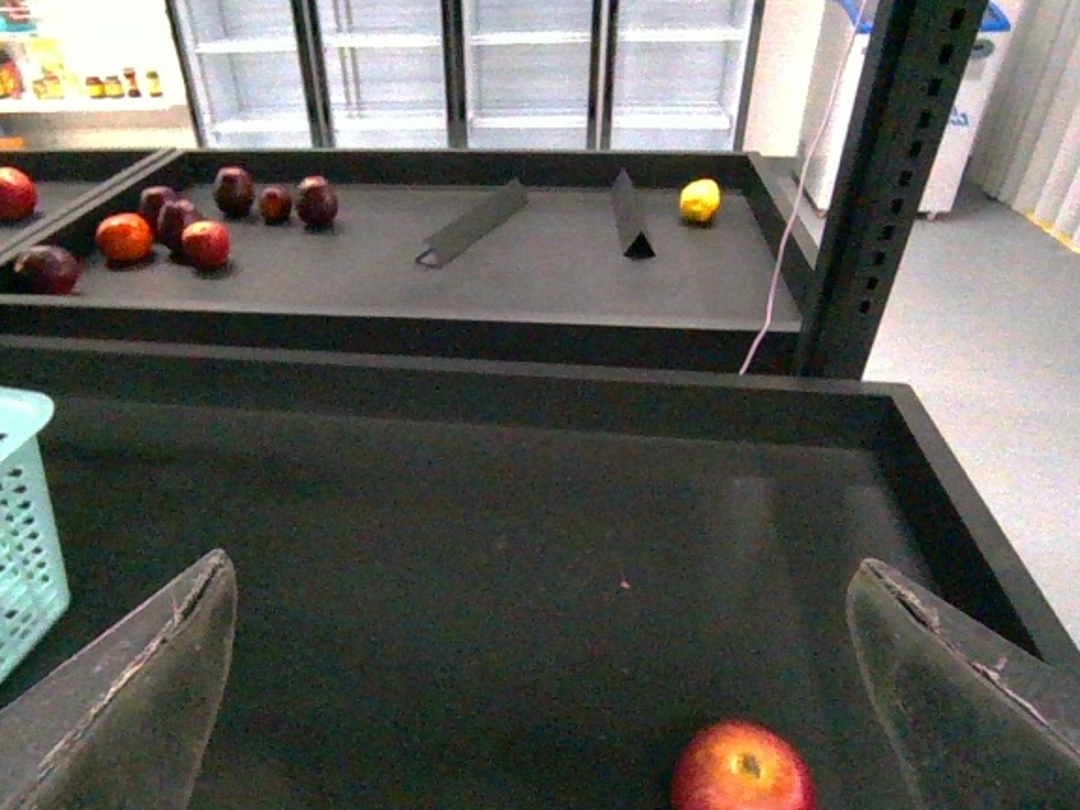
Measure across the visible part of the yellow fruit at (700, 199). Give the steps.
True span ≈ 8.5 cm
Edge pixels: (700, 179), (700, 225)
Apparent span = 225 − 179 = 46 px
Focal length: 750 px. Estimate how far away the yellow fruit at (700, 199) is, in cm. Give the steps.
Depth = focal length × true span / apparent span = 750 × 8.5 / 46 = 138.6 cm
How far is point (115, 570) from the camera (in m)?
0.65
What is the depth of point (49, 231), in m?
1.20
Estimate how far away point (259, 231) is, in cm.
134.9
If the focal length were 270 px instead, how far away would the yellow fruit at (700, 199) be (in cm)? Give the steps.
Depth = focal length × true span / apparent span = 270 × 8.5 / 46 = 49.9 cm
